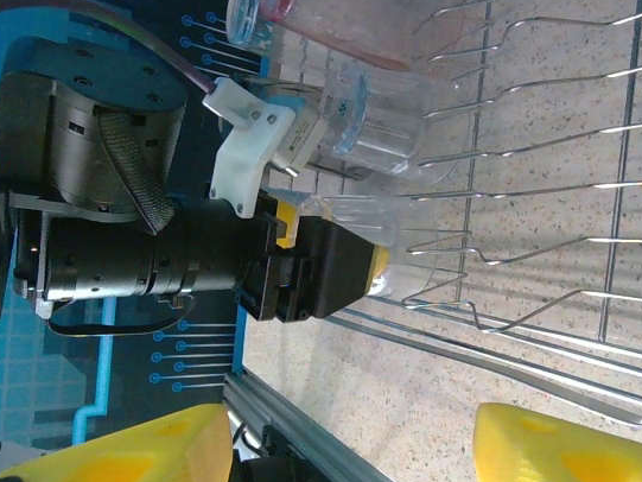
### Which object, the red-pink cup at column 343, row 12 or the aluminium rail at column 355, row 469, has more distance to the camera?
the aluminium rail

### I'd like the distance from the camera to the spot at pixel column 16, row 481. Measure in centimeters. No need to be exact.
6 cm

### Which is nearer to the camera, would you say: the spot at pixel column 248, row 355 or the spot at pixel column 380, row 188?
the spot at pixel column 380, row 188

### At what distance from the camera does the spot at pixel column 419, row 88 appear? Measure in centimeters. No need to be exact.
34 cm

